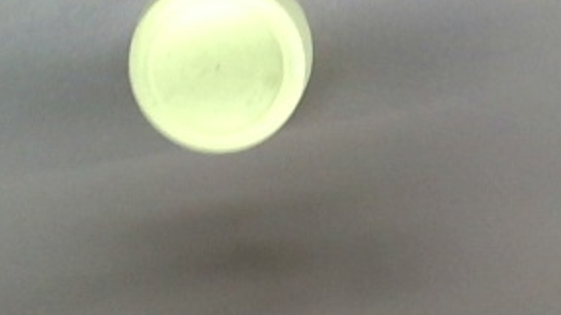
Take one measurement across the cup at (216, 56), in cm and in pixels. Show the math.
Actual span ≈ 5.8 cm
Endpoints: (139, 18), (302, 99)
Span in pixels = sqrt((302 - 139)^2 + (99 - 18)^2) = 182 px
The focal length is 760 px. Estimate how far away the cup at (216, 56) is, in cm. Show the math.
Distance from the camera = focal length * actual span / span in pixels = 760 * 5.8 / 182 = 24.2 cm
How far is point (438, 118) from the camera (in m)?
0.340
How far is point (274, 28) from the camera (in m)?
0.242
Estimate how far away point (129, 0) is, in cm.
31.7
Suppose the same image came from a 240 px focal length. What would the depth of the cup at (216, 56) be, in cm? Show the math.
Distance from the camera = focal length * actual span / span in pixels = 240 * 5.8 / 182 = 7.6 cm
